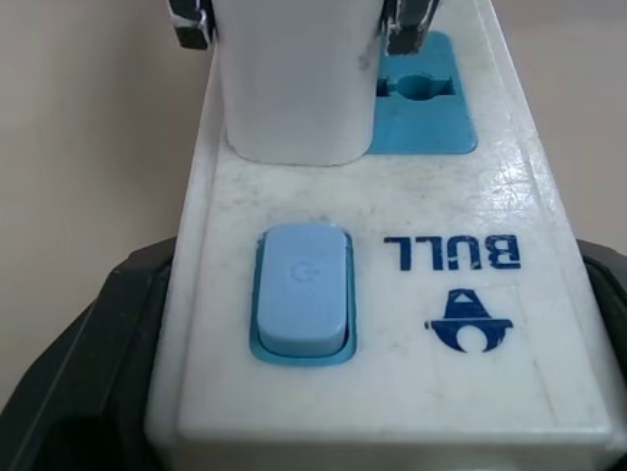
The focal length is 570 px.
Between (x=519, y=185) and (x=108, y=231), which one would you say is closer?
(x=519, y=185)

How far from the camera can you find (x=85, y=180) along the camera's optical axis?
127 mm

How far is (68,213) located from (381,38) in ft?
0.26

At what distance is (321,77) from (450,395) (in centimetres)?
4.3

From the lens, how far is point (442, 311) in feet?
0.24

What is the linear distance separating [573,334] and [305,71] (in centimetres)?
4.8

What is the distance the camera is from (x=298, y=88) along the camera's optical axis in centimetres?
7.7

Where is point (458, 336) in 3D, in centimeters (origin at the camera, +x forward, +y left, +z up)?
(7.1, -1.8, -1.2)

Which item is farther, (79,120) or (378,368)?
(79,120)

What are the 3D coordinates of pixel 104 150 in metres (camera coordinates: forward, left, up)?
(0.132, 0.049, 0.020)

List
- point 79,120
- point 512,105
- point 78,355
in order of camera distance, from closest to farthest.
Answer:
1. point 78,355
2. point 512,105
3. point 79,120

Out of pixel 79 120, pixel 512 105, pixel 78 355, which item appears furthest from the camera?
pixel 79 120

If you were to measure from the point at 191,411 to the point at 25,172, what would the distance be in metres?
0.09

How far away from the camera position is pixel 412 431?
0.213 ft

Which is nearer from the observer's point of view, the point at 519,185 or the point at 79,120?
the point at 519,185

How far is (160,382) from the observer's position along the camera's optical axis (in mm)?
67

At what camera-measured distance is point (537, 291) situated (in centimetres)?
7.4

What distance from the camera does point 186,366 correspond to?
0.223 feet

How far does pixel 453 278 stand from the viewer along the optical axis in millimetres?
76

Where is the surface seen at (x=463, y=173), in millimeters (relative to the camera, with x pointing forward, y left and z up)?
(87, -23, 9)

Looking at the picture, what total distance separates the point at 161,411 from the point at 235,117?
0.04 meters

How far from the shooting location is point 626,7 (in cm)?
16.9
